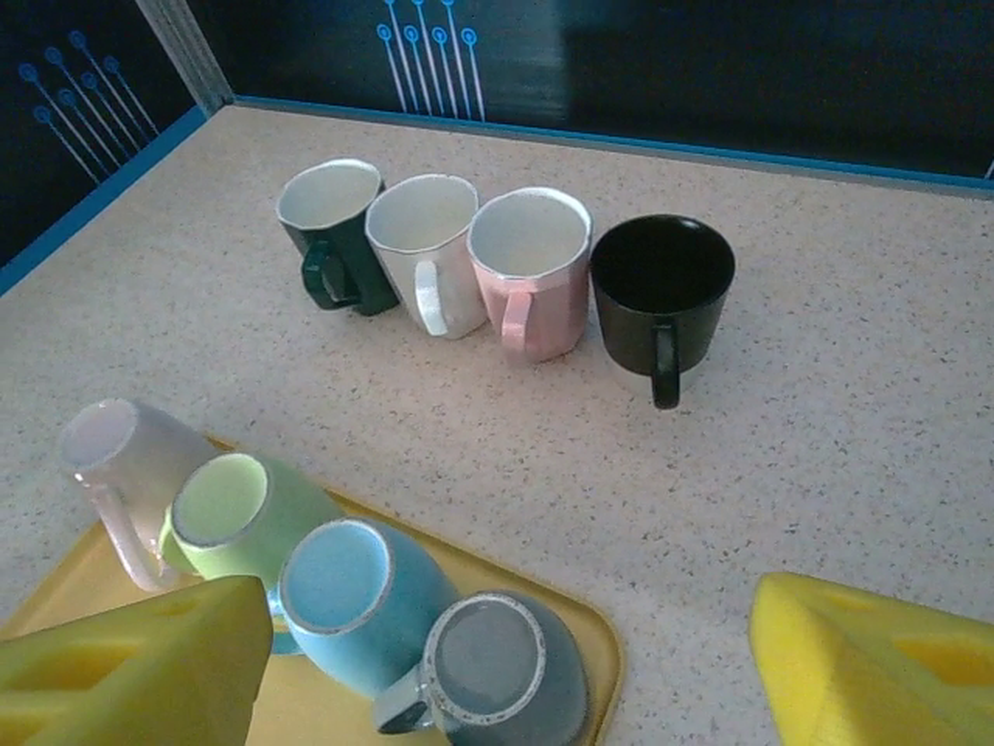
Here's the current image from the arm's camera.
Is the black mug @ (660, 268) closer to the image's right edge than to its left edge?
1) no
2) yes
2
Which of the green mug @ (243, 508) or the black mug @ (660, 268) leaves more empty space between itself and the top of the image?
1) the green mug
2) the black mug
1
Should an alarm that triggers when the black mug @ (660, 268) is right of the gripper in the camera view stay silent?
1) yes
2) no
2
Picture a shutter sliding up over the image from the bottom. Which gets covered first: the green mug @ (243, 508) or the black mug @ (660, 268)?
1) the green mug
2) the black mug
1
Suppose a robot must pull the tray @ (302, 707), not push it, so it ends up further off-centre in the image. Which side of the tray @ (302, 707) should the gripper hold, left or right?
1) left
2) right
1
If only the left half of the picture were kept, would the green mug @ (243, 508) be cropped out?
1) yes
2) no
2
